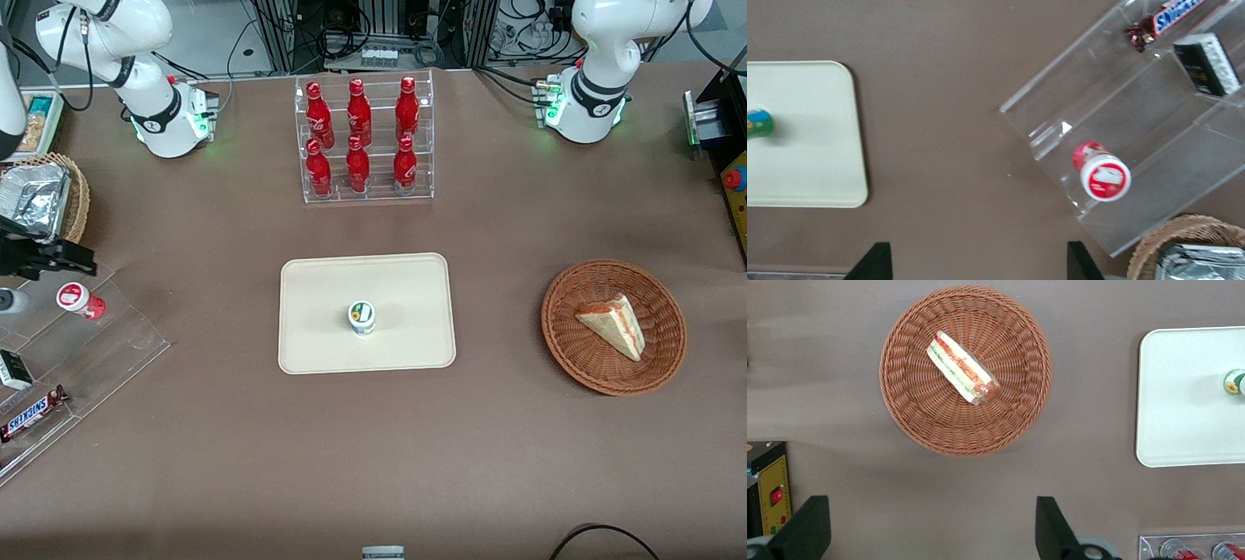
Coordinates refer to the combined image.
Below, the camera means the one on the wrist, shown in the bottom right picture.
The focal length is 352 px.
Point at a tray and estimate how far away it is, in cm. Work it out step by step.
Location: (1181, 424)
Endpoints: (1191, 328), (1191, 465)
Span in pixels = 465 − 328 = 137 px
Actual span ≈ 25.6 cm
Depth = focal length × actual span ÷ span in pixels = 352 × 25.6 ÷ 137 = 65.8 cm
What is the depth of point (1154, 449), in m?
0.65
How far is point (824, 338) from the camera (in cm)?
60.9
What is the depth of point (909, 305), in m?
0.60
